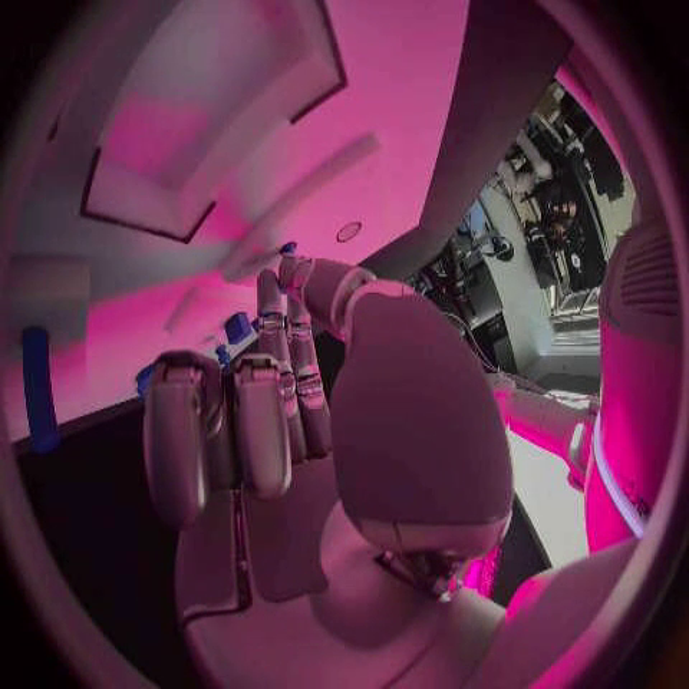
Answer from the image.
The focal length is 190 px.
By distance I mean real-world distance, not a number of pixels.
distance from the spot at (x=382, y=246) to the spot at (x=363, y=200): 4.5 inches
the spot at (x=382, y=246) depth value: 8.8 inches
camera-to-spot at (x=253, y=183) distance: 2.6 inches
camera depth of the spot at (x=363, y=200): 4.6 inches
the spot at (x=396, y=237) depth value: 8.7 inches
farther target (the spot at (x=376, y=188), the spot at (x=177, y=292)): The spot at (x=376, y=188)
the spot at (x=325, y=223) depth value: 4.6 inches
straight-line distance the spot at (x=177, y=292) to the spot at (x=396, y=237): 9.1 inches
